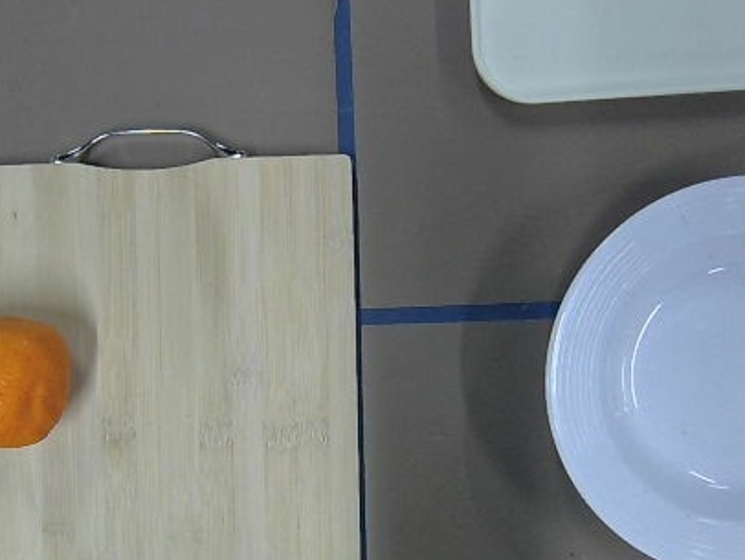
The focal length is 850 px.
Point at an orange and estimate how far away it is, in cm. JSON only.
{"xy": [0, 371], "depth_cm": 43.9}
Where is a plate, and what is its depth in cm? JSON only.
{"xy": [701, 364], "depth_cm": 49.3}
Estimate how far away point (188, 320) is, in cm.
50.5
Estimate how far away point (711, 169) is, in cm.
49.4
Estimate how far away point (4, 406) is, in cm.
44.0
